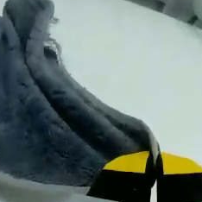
depth check: point x=104, y=96 beyond point x=104, y=20?
no

Is the gap between the camera and point x=170, y=142 smaller than 19 inches?
yes

Camera-wise, point x=7, y=117 or point x=105, y=15, which is closer?
point x=7, y=117

